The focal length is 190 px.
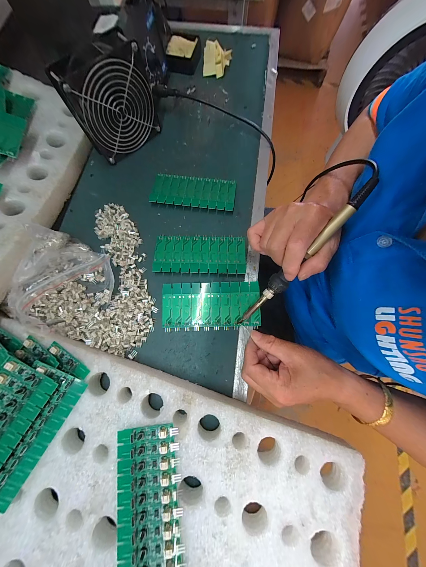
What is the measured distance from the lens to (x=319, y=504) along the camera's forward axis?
7.72 inches

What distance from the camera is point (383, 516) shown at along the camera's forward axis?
868 mm

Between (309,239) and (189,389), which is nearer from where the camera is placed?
(309,239)

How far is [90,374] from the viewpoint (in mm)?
229

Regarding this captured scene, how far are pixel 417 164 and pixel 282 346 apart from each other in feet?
0.730

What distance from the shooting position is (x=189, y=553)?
185 millimetres

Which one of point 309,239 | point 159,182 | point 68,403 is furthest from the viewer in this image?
point 159,182

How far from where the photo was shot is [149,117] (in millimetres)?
323

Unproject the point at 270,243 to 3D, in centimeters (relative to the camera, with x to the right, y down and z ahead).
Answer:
(6.5, -4.5, 21.5)

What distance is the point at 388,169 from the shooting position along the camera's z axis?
203mm

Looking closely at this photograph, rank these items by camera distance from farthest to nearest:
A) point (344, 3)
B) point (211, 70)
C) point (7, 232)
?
1. point (344, 3)
2. point (211, 70)
3. point (7, 232)

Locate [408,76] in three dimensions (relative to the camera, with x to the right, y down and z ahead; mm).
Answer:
(238, -252, 231)

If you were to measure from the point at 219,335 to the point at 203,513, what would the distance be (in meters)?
0.179

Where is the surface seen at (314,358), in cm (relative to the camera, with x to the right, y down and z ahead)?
(11.6, 8.6, 21.6)

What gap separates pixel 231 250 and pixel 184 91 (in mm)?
368

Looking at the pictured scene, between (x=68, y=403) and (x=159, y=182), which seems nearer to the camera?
(x=68, y=403)

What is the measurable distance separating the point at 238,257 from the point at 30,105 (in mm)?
414

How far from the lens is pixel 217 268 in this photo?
283 mm

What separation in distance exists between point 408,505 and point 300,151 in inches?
77.31

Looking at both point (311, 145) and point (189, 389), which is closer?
point (189, 389)

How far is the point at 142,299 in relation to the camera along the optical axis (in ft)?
0.916

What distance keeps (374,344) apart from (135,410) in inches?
10.81

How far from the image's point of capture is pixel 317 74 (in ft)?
4.722
